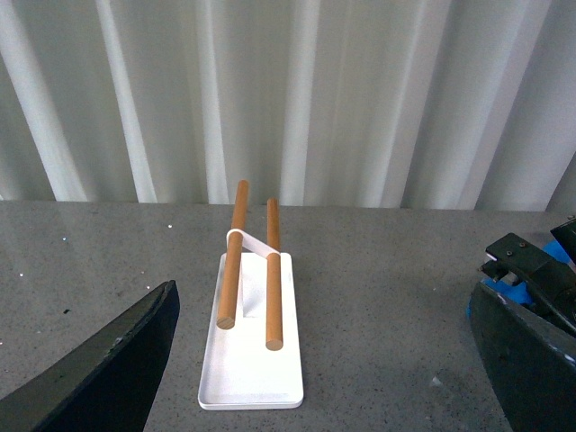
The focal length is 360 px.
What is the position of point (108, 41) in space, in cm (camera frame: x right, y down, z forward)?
(-27.0, -27.0, 53.4)

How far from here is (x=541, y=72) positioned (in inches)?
24.43

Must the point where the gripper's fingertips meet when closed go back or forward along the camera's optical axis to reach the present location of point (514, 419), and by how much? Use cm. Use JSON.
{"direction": "back", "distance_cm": 1.8}

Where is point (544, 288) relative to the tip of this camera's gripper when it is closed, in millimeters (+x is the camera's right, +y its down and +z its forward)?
(235, 42, 236)

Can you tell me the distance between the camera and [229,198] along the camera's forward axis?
2.337ft

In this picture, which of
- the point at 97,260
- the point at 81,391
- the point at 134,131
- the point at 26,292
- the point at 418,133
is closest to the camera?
the point at 81,391

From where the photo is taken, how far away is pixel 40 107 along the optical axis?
1.944 ft

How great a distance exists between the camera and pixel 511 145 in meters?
0.702

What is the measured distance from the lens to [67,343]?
16.49 inches

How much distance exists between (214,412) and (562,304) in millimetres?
344

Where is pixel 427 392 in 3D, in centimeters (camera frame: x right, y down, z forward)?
(15.0, 18.3, 38.1)

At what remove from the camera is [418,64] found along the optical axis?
56.6cm

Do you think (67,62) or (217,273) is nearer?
(217,273)

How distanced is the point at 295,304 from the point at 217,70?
37.9 centimetres

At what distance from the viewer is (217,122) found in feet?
2.031

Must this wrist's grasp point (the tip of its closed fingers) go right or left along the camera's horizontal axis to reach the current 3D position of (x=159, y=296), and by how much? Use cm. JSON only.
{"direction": "left", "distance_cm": 4.1}

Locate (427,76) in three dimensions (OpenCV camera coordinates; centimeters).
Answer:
(22.8, -23.9, 58.4)

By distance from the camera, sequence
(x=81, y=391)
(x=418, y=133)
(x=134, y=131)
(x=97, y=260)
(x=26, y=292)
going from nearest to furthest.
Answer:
(x=81, y=391), (x=26, y=292), (x=97, y=260), (x=134, y=131), (x=418, y=133)

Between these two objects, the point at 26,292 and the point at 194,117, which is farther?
the point at 194,117

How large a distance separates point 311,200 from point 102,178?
1.393 ft

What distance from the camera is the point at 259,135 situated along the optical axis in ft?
2.199

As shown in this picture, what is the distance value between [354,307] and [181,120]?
1.473 ft

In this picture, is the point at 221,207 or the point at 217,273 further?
the point at 221,207

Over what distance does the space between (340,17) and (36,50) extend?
0.473m

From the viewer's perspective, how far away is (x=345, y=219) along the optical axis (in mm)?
691

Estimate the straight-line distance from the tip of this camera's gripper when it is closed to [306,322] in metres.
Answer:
0.375
